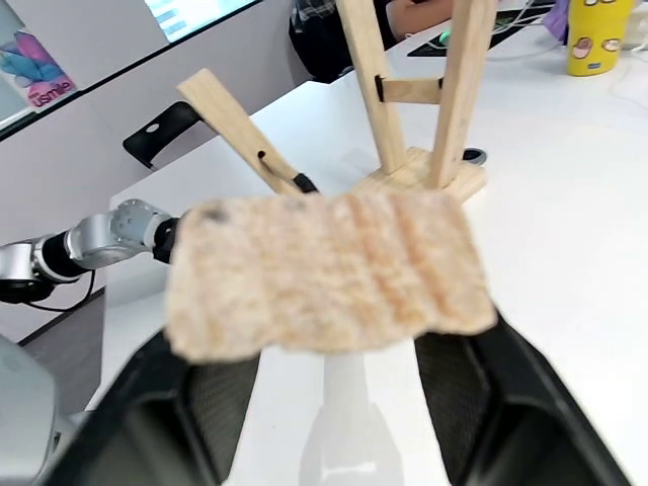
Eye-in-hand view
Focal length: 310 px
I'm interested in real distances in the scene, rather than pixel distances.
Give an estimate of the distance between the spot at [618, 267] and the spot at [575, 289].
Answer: 42 millimeters
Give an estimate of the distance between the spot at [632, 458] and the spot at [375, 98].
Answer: 394 millimeters
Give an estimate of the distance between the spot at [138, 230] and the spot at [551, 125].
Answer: 559 millimeters
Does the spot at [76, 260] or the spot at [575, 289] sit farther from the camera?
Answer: The spot at [76, 260]
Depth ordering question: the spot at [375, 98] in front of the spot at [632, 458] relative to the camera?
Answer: No
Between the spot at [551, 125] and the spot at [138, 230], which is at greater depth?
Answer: The spot at [551, 125]
